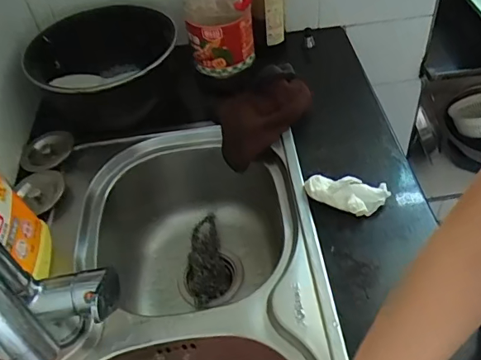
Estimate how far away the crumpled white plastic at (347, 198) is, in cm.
62.2
